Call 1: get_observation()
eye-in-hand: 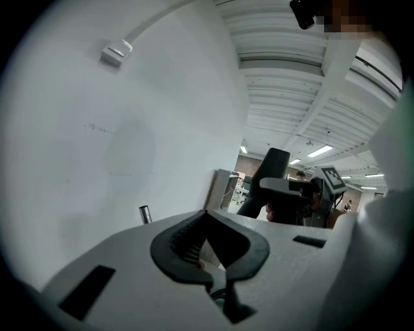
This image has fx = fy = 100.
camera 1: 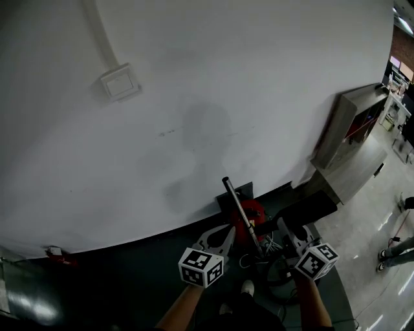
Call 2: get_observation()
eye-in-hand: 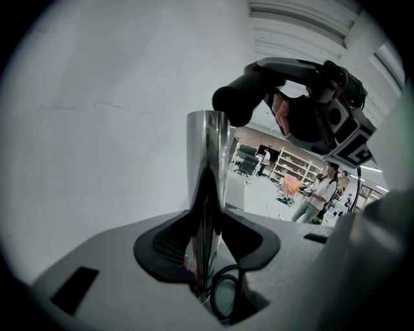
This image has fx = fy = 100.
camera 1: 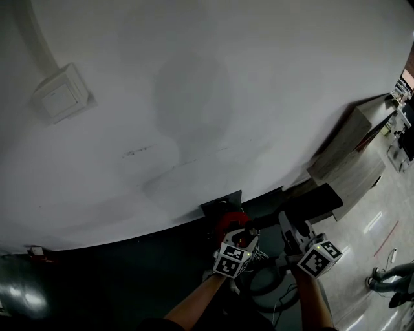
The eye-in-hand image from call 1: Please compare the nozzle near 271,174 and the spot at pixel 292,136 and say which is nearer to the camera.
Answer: The nozzle near 271,174.
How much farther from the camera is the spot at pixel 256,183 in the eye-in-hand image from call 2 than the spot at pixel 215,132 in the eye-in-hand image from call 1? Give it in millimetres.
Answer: 3630mm.
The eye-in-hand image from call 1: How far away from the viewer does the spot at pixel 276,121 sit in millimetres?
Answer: 2214mm.
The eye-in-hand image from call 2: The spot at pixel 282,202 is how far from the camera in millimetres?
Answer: 3779mm.
